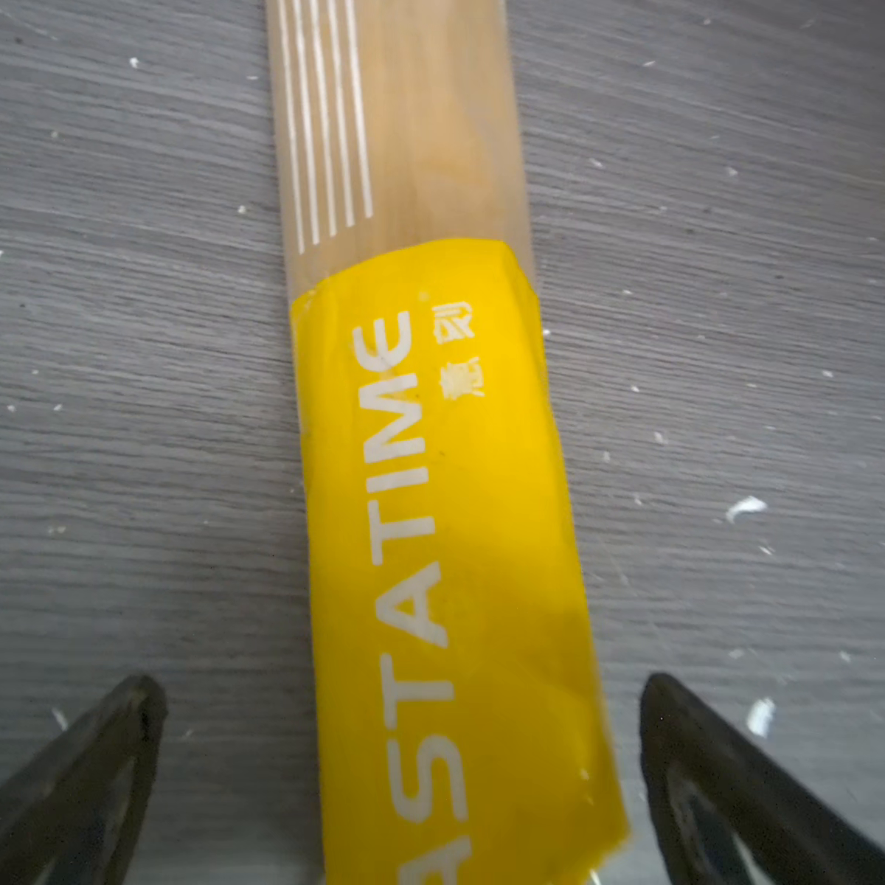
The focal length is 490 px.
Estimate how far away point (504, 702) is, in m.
0.095
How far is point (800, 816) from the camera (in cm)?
5.9
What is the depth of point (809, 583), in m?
0.167
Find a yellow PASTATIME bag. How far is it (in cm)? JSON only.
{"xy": [470, 788], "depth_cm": 9.4}
